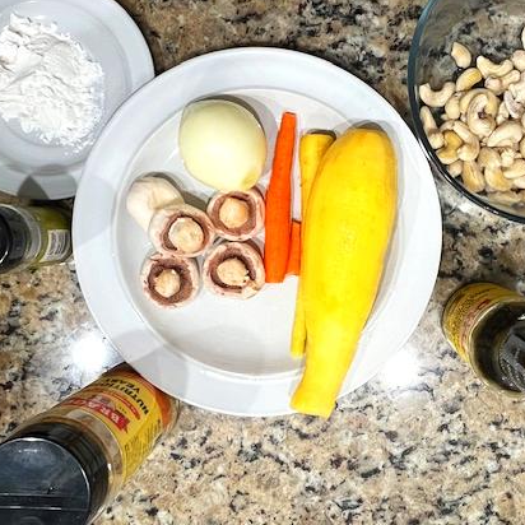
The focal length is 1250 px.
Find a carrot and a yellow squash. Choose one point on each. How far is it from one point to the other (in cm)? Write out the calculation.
Carrot: pixel (307, 179), depth ~ 88.9 cm
Yellow squash: pixel (343, 258), depth ~ 84.4 cm
Difference across the image ~ 6.0 cm
Depth difference = 88.9 - 84.4 = 4.5 cm
Straight-line distance = sqrt(difference across the image**2 + depth difference**2) = sqrt(6.0**2 + 4.5**2) = 7.5 cm
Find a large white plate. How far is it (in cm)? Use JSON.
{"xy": [263, 323], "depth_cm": 91.3}
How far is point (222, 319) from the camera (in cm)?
91.2
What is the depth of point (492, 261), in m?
0.934
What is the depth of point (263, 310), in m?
0.913
